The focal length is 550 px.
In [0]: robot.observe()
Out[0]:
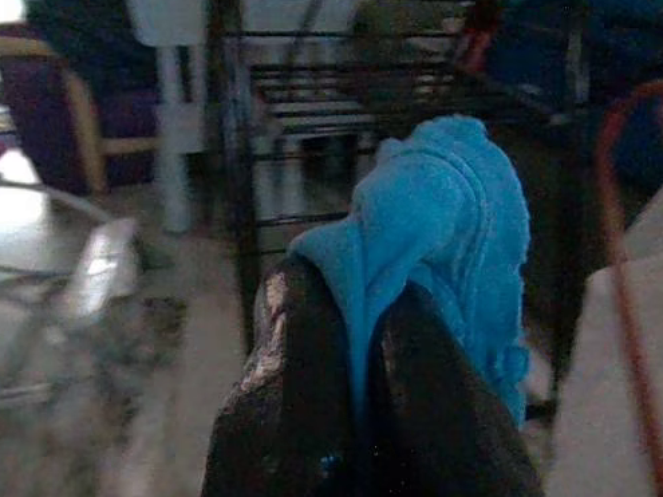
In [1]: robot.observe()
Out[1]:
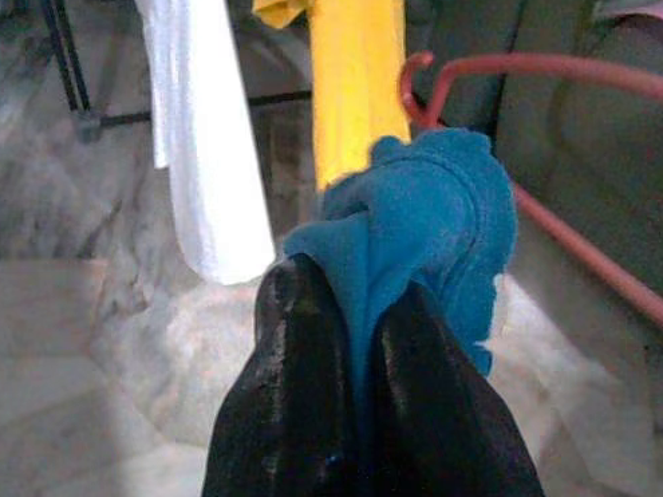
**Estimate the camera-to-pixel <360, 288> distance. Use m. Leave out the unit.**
0.075

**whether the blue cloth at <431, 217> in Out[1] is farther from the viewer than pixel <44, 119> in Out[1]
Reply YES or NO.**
NO

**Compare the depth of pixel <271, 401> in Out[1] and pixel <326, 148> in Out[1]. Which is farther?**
pixel <326, 148> in Out[1]

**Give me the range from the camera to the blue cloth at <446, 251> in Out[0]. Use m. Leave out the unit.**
0.096

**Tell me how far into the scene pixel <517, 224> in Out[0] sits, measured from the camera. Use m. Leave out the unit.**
0.103

